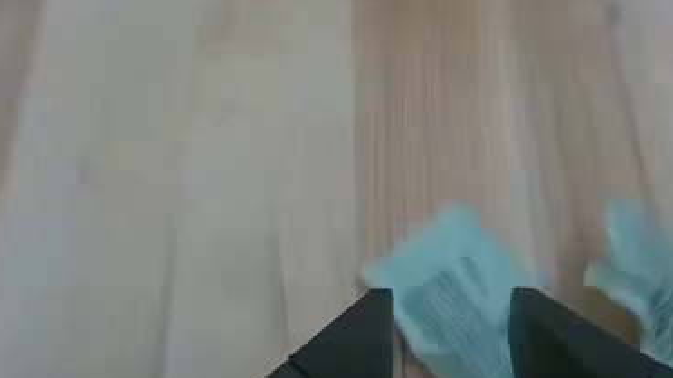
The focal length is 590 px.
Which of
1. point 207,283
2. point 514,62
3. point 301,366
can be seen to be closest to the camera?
point 301,366

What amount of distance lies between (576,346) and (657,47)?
129 mm

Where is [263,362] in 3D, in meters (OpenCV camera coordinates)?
(-0.016, 0.040, 0.135)

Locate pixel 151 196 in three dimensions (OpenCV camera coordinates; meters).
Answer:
(-0.046, 0.002, 0.153)

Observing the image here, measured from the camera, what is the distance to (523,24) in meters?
0.172

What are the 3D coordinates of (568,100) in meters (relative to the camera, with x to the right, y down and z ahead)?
(0.066, -0.025, 0.161)

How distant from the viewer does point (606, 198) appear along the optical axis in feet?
0.487

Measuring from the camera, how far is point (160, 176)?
0.155 meters

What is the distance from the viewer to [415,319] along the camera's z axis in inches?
5.27

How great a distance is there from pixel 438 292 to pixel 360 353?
0.063 metres

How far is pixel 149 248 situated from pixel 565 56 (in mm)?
125

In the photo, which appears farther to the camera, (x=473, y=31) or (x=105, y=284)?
(x=473, y=31)

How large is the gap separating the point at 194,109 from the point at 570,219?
4.08 inches

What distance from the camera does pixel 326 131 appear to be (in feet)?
0.522

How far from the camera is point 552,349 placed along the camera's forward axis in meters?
0.077

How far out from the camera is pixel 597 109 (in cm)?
15.9

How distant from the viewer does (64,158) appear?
0.158 m

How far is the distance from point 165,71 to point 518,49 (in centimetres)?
10.0

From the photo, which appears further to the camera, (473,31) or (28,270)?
(473,31)

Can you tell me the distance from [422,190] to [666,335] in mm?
69

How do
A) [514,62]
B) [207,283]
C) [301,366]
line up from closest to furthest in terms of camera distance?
1. [301,366]
2. [207,283]
3. [514,62]

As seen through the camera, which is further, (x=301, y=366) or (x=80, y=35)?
(x=80, y=35)

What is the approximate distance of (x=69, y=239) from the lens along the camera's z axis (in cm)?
14.9
